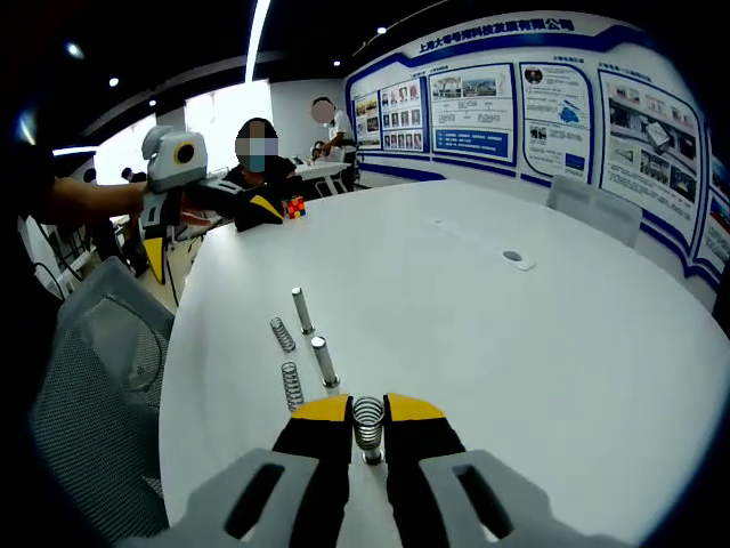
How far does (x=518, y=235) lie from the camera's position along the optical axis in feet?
1.585

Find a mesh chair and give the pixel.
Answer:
[91,376]

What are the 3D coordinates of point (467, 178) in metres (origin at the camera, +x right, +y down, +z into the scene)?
(1.076, -1.142, 2.321)

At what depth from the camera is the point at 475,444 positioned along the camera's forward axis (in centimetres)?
14.8

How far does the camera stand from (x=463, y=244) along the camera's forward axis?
0.450 meters

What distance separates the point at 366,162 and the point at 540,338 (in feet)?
14.582

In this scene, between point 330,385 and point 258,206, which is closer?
point 330,385

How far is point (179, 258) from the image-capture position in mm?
2523

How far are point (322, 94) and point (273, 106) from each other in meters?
1.011

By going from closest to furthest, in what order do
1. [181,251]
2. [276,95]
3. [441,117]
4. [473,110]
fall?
[473,110] → [441,117] → [181,251] → [276,95]

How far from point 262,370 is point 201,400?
82 mm

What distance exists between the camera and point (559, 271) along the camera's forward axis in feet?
1.141

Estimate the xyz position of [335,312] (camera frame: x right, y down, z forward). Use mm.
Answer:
(-42, 38, 304)

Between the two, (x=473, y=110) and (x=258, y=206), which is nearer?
(x=258, y=206)

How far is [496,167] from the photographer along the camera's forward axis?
1.917 metres

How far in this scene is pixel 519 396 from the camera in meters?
0.176

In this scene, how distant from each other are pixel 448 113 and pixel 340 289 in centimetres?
274.8

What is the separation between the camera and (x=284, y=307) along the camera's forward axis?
319mm

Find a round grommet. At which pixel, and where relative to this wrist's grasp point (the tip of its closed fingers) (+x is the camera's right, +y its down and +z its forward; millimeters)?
[512,257], offset (268, -110, 273)
